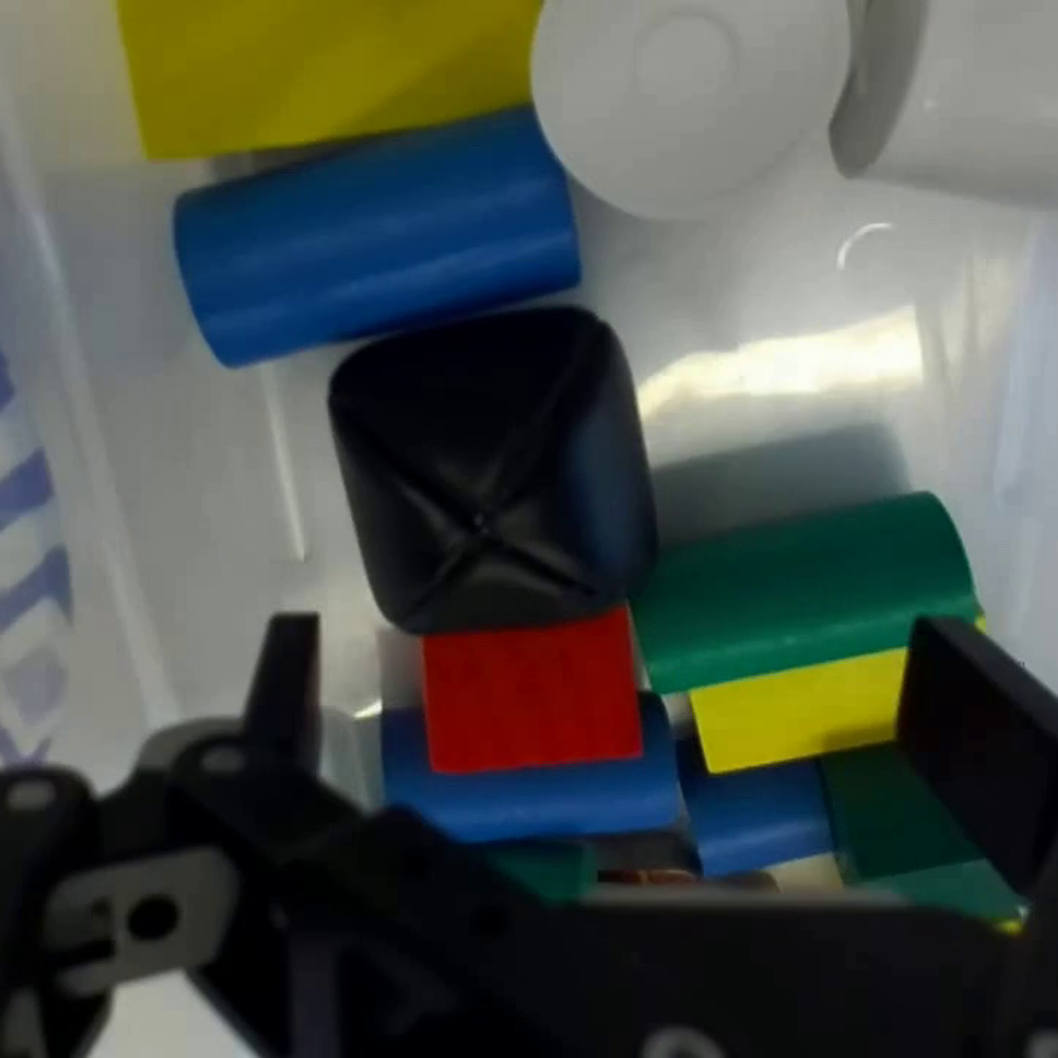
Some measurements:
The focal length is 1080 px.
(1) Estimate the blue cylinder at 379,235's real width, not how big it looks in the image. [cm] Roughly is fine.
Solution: 3 cm
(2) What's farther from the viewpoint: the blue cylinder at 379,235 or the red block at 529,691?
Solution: the red block
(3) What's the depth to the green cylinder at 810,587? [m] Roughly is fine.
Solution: 0.20 m
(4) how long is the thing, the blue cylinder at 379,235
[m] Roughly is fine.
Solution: 0.06 m
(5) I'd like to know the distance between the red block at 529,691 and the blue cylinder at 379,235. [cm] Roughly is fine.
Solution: 9 cm
